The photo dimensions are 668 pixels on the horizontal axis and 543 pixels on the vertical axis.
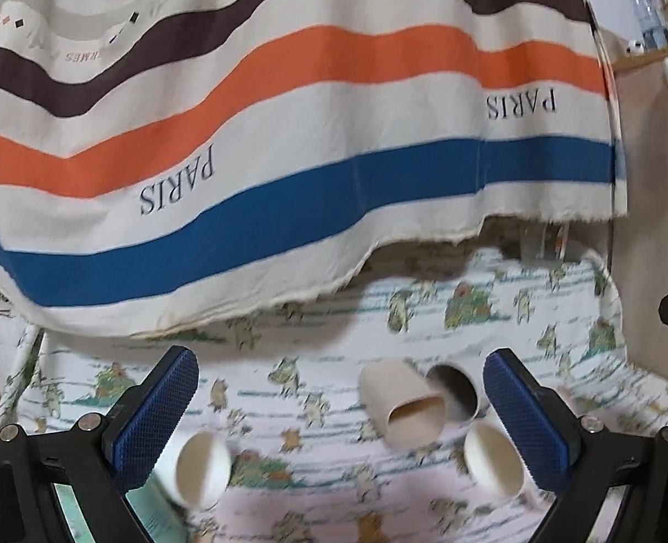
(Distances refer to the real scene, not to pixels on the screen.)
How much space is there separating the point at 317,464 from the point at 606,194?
536mm

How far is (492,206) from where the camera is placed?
0.45 m

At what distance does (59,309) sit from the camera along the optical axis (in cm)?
29.9

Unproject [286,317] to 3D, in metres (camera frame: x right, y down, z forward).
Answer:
(-0.057, 0.056, 0.409)

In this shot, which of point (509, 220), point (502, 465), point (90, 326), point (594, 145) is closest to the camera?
point (502, 465)

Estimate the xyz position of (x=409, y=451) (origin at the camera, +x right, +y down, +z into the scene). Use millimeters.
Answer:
(80, 195, 325)

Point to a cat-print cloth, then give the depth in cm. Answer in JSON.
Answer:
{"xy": [340, 517], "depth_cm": 24.1}

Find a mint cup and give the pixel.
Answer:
(151, 517)

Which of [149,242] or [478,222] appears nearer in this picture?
[149,242]

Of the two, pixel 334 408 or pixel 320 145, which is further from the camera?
pixel 334 408

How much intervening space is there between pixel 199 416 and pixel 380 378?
23.7 centimetres

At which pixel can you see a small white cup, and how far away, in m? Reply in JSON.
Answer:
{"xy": [202, 471], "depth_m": 0.280}

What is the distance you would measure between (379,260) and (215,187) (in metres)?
0.28

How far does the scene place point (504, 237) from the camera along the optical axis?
58.6 centimetres

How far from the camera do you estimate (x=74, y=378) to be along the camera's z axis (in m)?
0.37

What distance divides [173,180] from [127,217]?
0.07 meters

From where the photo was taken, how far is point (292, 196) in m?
0.29

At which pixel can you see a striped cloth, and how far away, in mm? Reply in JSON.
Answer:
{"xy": [256, 130], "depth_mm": 283}

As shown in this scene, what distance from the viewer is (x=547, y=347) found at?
44.7 cm

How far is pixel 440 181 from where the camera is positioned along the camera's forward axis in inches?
13.66

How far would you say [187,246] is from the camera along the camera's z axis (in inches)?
12.45
